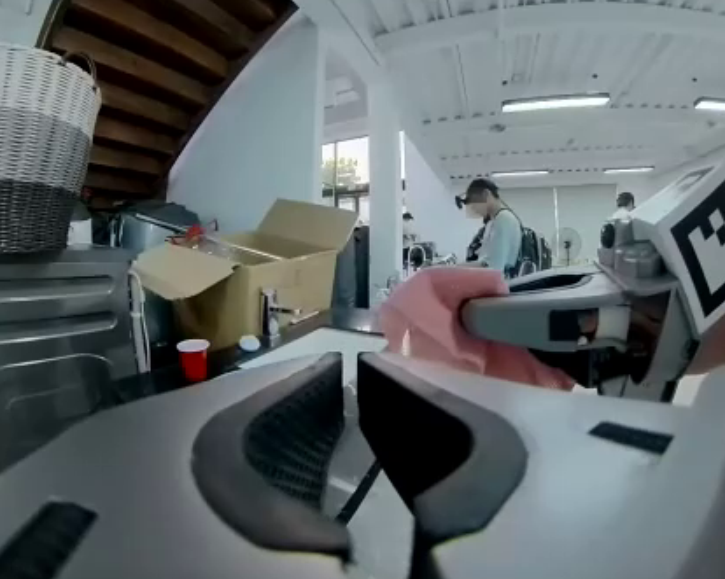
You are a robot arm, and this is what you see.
(1) Tell me the distance from the camera to the point at [582, 186].
Solution: I'd say 3.71 m.
(2) Locate the cloth and estimate the distance from the camera (m).
Solution: [431, 306], 0.19 m
(3) As seen in the photo, which lies farther from the camera: the point at [524, 76] or the point at [506, 146]?
Solution: The farther one is the point at [506, 146].
